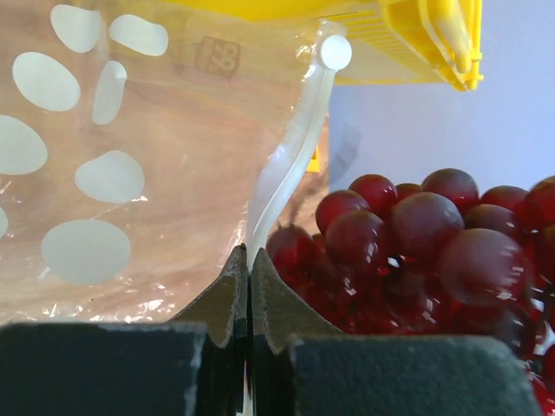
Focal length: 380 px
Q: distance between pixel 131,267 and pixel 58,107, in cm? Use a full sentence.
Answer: The segment joining pixel 131,267 and pixel 58,107 has a length of 14.0 centimeters.
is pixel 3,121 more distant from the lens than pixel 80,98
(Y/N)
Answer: N
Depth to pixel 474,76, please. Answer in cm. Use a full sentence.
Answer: Pixel 474,76 is at a depth of 36.7 centimeters.
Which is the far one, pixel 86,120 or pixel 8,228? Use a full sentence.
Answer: Of the two, pixel 86,120 and pixel 8,228, the farther is pixel 86,120.
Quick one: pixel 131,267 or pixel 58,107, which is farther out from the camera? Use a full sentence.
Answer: Measured from the camera, the farther of pixel 58,107 and pixel 131,267 is pixel 131,267.
